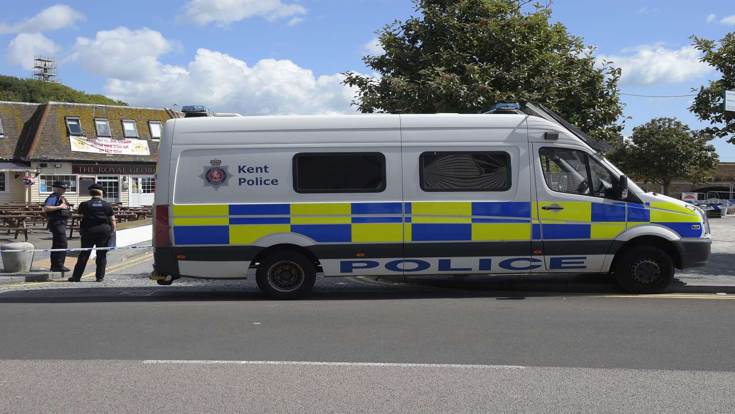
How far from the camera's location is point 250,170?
909 centimetres

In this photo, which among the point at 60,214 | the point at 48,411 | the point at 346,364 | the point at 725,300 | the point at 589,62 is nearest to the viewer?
the point at 48,411

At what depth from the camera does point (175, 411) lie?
444 centimetres

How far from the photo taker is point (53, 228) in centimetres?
1220

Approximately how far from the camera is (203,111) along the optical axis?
379 inches

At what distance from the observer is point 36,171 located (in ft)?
118

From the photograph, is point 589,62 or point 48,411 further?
point 589,62

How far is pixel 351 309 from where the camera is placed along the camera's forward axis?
837 cm

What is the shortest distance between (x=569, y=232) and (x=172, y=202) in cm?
534

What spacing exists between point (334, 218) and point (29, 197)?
104 feet

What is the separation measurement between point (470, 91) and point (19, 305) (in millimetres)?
8159

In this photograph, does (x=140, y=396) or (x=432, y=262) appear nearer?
(x=140, y=396)

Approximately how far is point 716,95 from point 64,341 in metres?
11.9

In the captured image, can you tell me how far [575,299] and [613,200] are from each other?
1459 mm

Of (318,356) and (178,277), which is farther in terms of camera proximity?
(178,277)

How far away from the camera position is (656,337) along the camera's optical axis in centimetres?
664

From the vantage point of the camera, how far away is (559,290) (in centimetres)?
1005

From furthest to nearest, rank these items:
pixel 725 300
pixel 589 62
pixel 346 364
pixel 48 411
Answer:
pixel 589 62
pixel 725 300
pixel 346 364
pixel 48 411

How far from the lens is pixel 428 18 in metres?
13.3

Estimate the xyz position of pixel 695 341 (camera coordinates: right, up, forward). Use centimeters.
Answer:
(304, -124, 650)

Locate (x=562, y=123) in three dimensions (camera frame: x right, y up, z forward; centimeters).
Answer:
(280, 120, 997)

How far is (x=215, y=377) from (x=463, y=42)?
957cm

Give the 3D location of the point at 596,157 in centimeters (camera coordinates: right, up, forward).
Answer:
(312, 68, 945)
